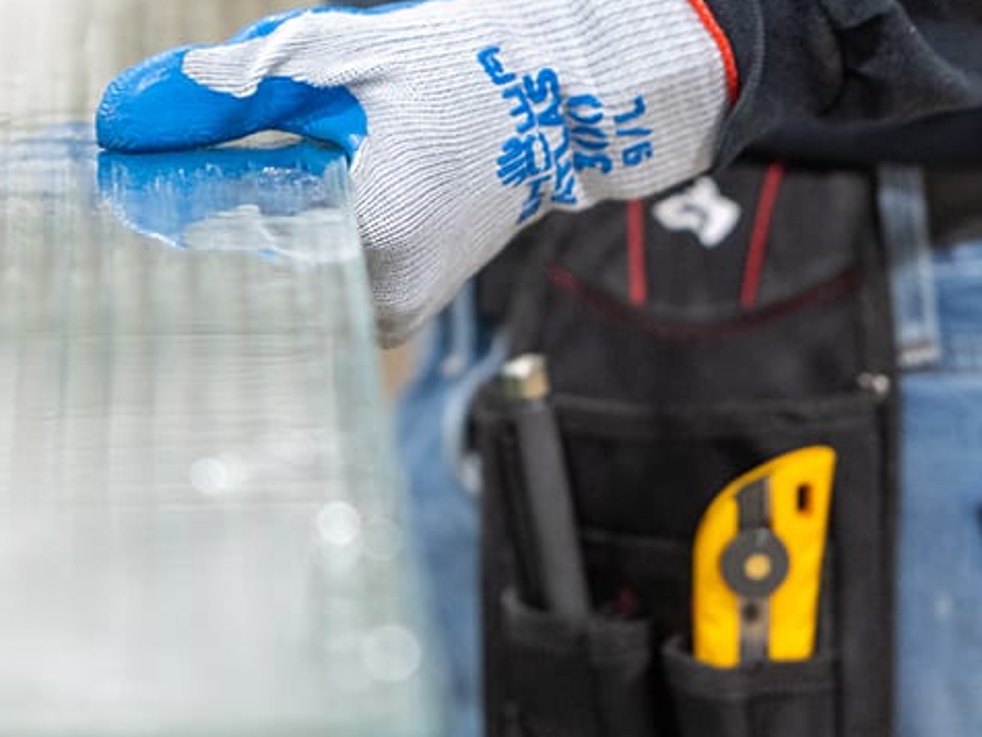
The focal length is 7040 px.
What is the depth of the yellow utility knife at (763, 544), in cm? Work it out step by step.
Opposite edges: (771, 459), (749, 664)
Real size across the line of sight ≈ 8.1 cm
Size in the image = sqrt((771 - 749)^2 + (664 - 459)^2) = 206 px
Depth = focal length * real size / size in the image = 7040 * 8.1 / 206 = 276.8 cm
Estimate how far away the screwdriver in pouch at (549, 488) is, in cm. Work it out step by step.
Opposite edges: (518, 355), (572, 621)
Real size across the line of sight ≈ 10.7 cm
Size in the image = sqrt((572 - 518)^2 + (621 - 355)^2) = 271 px
Depth = focal length * real size / size in the image = 7040 * 10.7 / 271 = 278.0 cm
